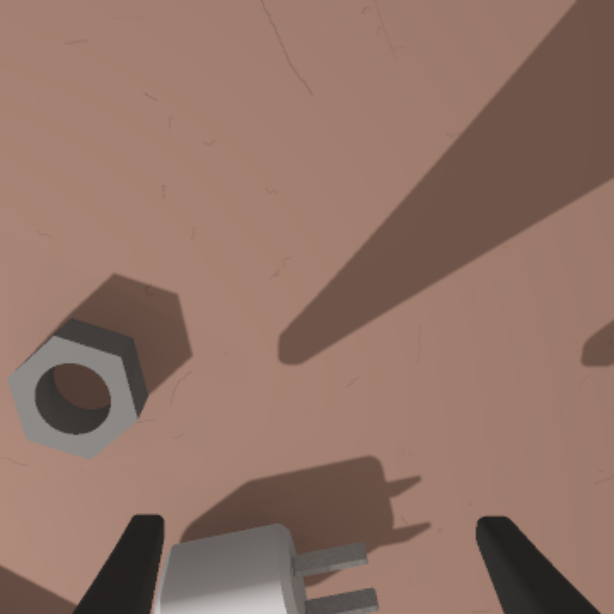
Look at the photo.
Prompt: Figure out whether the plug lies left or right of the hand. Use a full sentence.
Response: Horizontally, the plug is offset from the gripper to the left.

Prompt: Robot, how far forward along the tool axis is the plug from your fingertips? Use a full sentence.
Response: Along the gripper's pointing direction, the plug lies ahead of the fingertips by 1.0 cm.

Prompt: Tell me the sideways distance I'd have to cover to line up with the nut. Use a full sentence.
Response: The arm's lateral step to align the jaws with the nut is 5.6 cm to the left.

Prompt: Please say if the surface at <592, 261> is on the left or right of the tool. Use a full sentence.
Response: Measured against the claw, the surface at <592, 261> lies right.

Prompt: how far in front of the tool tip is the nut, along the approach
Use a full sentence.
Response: The gripper's remaining advance to be level with the nut is 2.7 cm.

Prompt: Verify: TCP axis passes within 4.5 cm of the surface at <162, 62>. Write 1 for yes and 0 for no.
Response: 0

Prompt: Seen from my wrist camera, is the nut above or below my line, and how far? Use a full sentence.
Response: According to the wrist camera, the nut sits relative to the claw's center line at 0.9 cm up.

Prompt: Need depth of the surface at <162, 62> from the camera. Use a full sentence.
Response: From the viewpoint of this photo, the surface at <162, 62> is 14.2 cm away.

